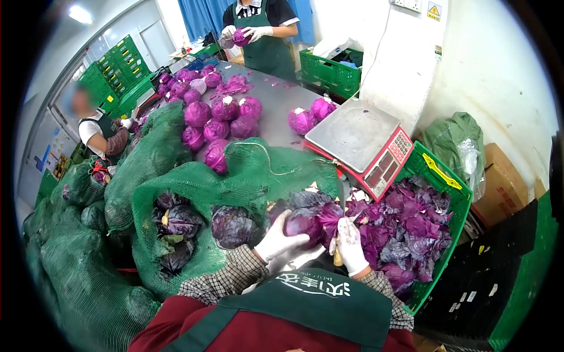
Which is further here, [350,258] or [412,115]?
[412,115]

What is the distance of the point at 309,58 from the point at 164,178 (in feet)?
4.703

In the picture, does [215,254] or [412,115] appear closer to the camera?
[215,254]

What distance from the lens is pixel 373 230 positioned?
1.672 ft

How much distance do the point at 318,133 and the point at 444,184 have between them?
71.2cm

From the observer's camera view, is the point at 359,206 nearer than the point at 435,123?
Yes

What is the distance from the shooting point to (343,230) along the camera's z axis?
0.361m

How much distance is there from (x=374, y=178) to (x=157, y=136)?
0.817m

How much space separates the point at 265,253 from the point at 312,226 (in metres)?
0.125

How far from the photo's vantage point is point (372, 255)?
1.646ft

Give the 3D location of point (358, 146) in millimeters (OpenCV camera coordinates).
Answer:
(212, -94, 510)

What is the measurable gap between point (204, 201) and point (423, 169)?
0.963 metres

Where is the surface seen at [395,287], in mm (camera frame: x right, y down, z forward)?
(381, 392, 469)

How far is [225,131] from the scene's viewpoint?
0.720m

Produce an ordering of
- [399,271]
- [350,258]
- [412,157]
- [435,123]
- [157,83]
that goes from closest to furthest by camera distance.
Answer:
[350,258]
[399,271]
[412,157]
[435,123]
[157,83]

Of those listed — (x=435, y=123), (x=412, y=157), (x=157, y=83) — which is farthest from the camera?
(x=157, y=83)

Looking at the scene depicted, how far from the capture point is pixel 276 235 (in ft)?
1.306

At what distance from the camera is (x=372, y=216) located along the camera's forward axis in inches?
20.28

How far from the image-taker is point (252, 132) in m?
0.681

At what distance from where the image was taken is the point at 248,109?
0.715m

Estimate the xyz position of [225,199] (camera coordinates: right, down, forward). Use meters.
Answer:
(-0.166, 0.058, 0.451)

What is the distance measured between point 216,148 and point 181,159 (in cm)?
19.2

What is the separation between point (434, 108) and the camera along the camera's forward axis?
1.004m
